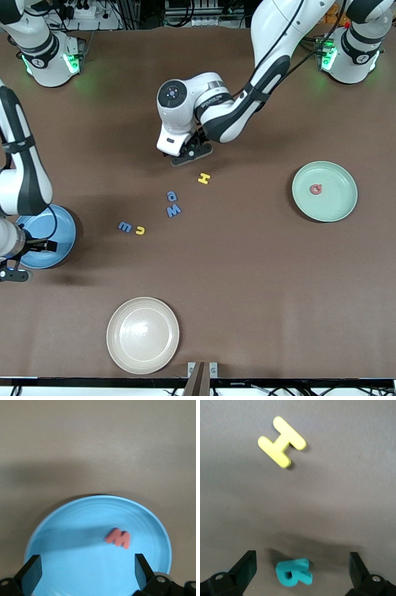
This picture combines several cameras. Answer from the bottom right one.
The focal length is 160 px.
Would a ruler show the teal letter at pixel column 293, row 572 as wider than 0.05 meters? Return a boolean. Answer: false
Compute the depth of the teal letter at pixel column 293, row 572 in camera coordinates. Tell me briefly. Answer: About 0.156 meters from the camera.
